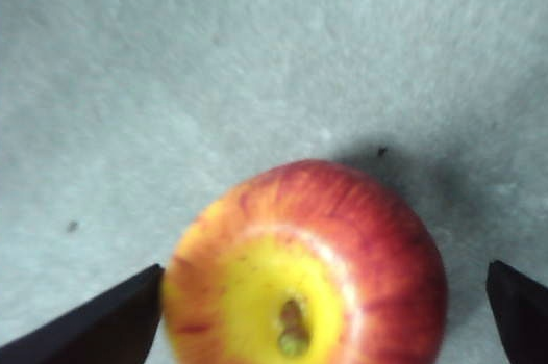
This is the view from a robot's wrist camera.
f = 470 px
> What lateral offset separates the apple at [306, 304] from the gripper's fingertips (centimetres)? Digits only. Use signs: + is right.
-0.6
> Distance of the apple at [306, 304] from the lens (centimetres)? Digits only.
10.4
